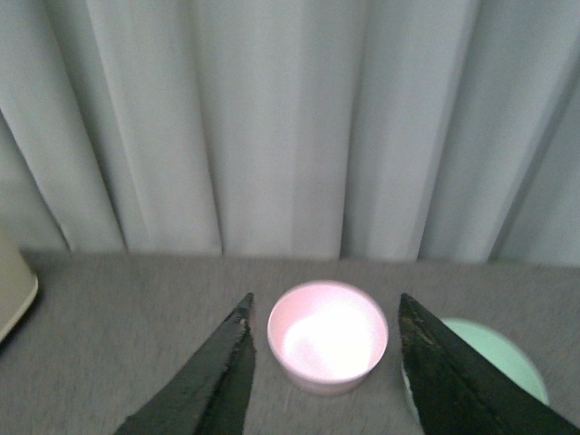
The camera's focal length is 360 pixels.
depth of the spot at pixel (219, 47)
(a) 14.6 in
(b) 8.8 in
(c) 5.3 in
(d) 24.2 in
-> (a) 14.6 in
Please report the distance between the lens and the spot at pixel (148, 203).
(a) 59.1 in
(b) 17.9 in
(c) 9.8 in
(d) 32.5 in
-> (b) 17.9 in
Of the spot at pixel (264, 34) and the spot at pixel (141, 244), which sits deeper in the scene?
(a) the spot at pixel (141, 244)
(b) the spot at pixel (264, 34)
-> (a) the spot at pixel (141, 244)
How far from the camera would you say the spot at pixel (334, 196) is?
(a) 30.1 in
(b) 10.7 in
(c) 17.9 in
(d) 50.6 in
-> (c) 17.9 in
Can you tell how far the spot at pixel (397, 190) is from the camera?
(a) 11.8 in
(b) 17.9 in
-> (b) 17.9 in
